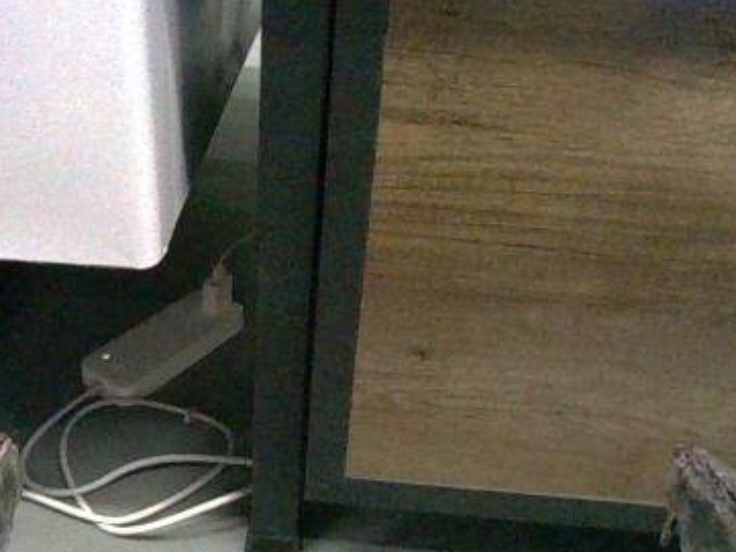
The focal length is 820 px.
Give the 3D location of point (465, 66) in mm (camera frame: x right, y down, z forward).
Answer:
(54, -118, 470)

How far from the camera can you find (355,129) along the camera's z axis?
0.49m

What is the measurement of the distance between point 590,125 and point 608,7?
6.6cm

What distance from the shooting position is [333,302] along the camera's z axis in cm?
55.4

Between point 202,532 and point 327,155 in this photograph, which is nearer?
point 327,155

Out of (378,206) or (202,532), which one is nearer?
(378,206)

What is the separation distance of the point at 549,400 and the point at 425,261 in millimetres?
147

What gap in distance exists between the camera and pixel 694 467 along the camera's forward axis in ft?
0.33

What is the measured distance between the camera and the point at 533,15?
45.6cm

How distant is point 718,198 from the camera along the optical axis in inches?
20.16

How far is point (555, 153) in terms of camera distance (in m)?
0.50

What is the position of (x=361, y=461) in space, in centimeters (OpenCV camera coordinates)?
(-0.6, 14.6, 63.8)

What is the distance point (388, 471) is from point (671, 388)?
215 mm

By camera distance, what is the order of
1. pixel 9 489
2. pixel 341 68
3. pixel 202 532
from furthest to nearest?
pixel 202 532 → pixel 341 68 → pixel 9 489

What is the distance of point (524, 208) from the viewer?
20.34 inches

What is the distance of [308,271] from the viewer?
543 mm

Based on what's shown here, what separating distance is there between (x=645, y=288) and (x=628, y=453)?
145 mm

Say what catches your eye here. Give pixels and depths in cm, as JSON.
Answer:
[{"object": "wood panel", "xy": [639, 208], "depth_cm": 51.5}]
